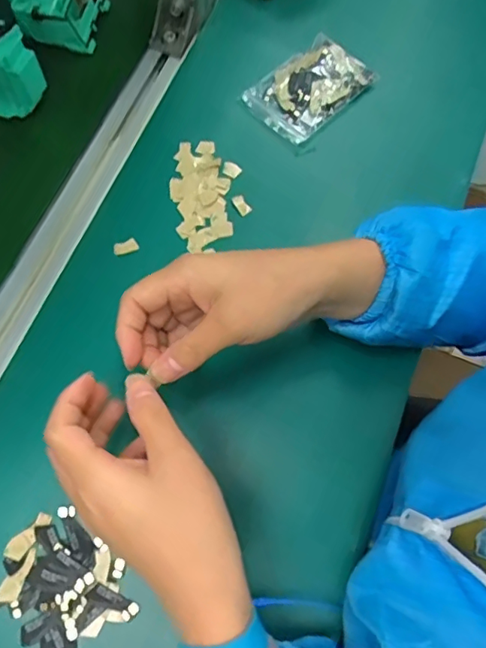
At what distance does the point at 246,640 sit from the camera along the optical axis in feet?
0.84

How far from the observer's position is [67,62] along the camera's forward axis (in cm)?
51.5

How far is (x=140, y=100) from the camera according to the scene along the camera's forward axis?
0.51 metres

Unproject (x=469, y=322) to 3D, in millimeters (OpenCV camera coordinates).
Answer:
(166, -1, 387)

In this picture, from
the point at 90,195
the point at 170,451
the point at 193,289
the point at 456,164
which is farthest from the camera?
the point at 456,164

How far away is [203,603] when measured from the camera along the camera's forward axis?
24.9 centimetres

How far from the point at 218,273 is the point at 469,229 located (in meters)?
0.18

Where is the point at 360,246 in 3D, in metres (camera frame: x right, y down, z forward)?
(0.078, -0.051, 0.354)

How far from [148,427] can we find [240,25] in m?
0.44

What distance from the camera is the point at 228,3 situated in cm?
53.3

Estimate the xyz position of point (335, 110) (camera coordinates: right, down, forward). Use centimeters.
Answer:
(8.6, -19.8, 50.4)

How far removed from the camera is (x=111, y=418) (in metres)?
0.33

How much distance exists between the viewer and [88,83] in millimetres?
524

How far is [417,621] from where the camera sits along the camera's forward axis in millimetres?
253

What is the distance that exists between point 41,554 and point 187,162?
340 millimetres

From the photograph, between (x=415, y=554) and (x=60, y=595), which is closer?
(x=415, y=554)

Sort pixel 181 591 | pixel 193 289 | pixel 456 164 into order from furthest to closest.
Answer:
pixel 456 164
pixel 193 289
pixel 181 591

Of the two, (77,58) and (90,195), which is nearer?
(90,195)

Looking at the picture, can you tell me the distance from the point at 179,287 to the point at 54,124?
11.31 inches

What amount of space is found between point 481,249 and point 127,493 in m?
0.28

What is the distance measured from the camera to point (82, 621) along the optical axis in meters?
0.34

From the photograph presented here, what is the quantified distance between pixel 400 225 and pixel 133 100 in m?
0.29

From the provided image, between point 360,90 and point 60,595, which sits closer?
point 60,595
